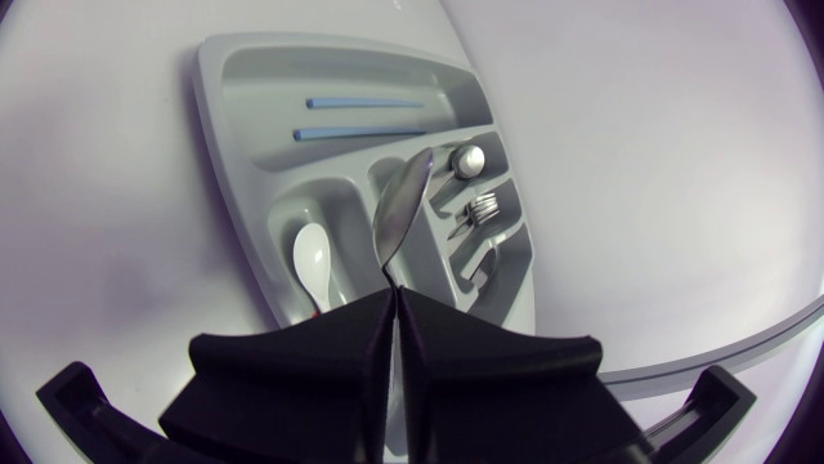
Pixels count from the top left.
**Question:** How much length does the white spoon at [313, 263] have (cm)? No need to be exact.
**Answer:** About 4 centimeters.

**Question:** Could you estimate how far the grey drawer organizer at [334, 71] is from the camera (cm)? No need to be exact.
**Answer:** 20 centimeters or so.

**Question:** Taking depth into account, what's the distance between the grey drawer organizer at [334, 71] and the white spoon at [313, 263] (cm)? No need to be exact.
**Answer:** That's roughly 14 centimeters.

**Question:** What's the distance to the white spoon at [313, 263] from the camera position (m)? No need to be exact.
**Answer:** Maybe 0.17 meters.

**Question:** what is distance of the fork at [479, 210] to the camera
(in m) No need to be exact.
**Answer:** It's 0.37 meters away.

